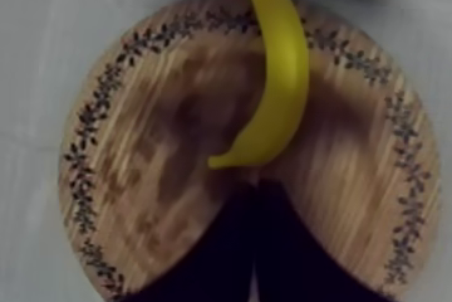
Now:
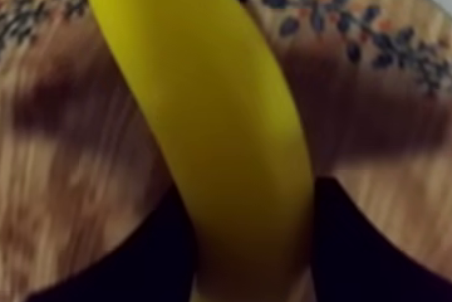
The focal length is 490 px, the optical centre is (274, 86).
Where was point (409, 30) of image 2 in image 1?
[361, 52]
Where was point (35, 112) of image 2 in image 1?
[181, 73]
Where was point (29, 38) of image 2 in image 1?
[189, 35]
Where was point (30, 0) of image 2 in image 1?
[193, 18]
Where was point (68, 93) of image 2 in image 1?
[201, 65]
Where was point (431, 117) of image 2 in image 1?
[371, 95]
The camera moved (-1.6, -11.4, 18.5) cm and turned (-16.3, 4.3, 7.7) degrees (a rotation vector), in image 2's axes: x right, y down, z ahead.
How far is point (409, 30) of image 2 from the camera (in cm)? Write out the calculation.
In image 1: (361, 52)
Lens distortion: too large to triangulate
Depth by eye ≈ 15.7 cm
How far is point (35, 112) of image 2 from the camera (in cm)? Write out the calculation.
In image 1: (181, 73)
Lens distortion: too large to triangulate
Depth by eye ≈ 17.3 cm
